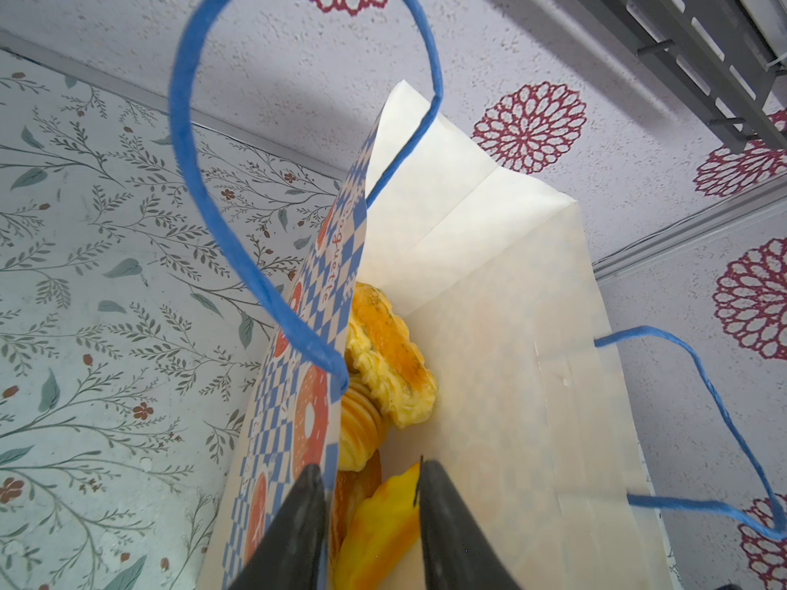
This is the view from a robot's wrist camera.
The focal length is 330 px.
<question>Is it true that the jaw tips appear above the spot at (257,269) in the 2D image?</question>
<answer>no</answer>
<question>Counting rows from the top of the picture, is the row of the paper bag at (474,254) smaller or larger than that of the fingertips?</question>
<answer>smaller</answer>
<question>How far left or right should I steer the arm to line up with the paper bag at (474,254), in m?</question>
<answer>0.090 to the right</answer>
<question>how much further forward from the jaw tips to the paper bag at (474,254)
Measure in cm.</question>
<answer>21.2</answer>
